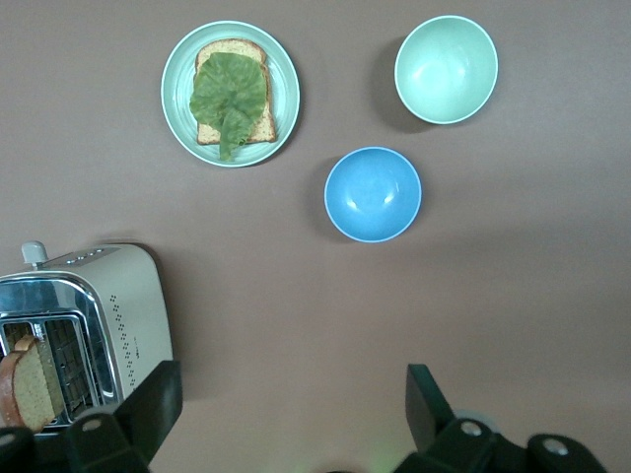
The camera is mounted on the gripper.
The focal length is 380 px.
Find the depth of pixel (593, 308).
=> About 61.6 cm.
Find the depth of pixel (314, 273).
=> About 61.9 cm.
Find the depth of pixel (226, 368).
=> About 65.6 cm.
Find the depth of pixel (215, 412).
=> About 67.4 cm.
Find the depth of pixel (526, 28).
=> About 53.7 cm.
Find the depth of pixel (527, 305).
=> About 61.8 cm.
